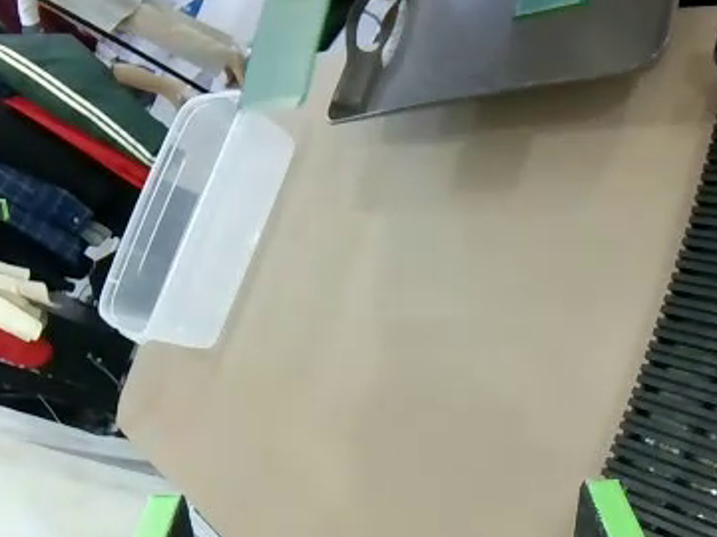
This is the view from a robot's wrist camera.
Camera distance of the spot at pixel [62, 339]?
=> 2219 mm
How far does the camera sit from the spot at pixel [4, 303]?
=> 1640 mm
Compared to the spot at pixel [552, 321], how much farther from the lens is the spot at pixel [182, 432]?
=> 347 mm
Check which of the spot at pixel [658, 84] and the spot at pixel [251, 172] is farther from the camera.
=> the spot at pixel [251, 172]
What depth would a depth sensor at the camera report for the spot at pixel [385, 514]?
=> 579 mm
